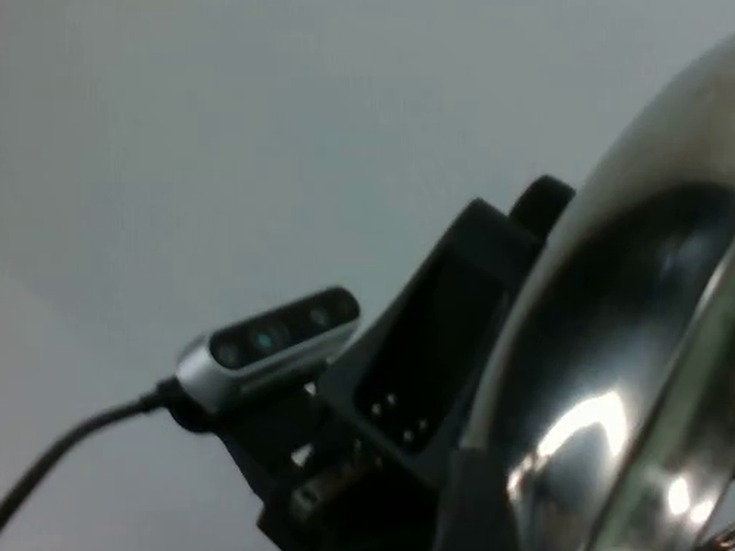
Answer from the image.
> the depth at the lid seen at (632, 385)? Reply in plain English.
In camera coordinates, the lid seen at (632, 385) has a depth of 13.6 centimeters.
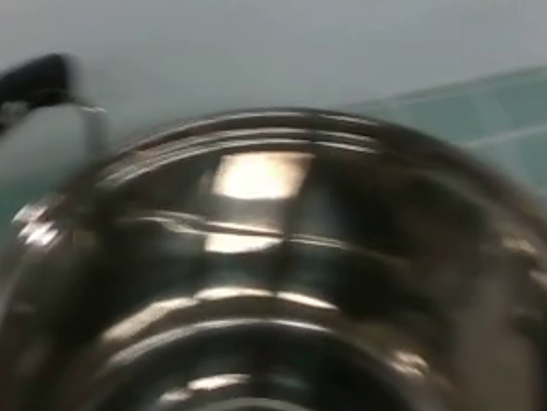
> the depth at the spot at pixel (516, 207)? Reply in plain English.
In camera coordinates, the spot at pixel (516, 207) has a depth of 44.3 centimeters.
